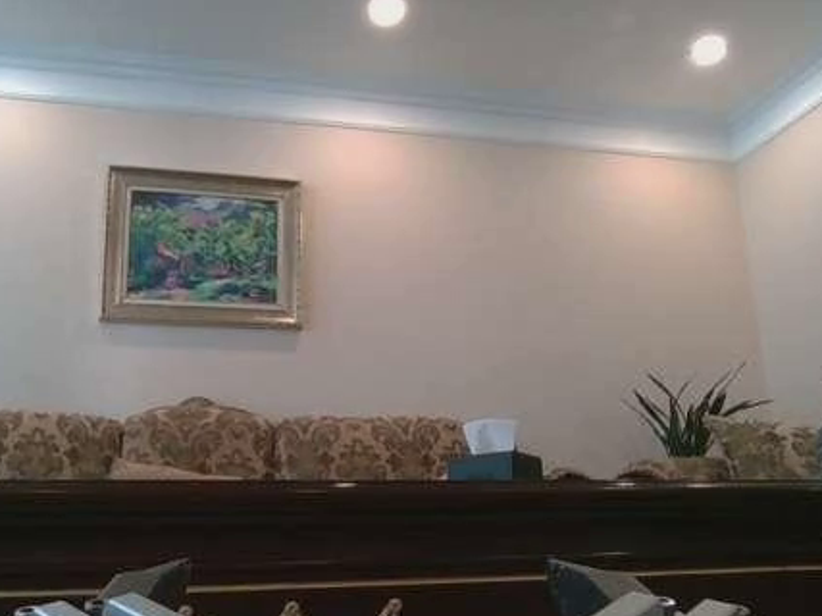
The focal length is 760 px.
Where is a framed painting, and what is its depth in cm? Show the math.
Location: (201, 247)
Edge pixels: (106, 243), (300, 252)
Apparent span = √((300 - 106)² + (252 - 243)²) = 194 px
Physical span ≈ 78.5 cm
Depth = focal length · physical span / apparent span = 760 · 78.5 / 194 = 307.5 cm
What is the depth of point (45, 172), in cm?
303.3
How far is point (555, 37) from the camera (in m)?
3.128
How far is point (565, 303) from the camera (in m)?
3.368
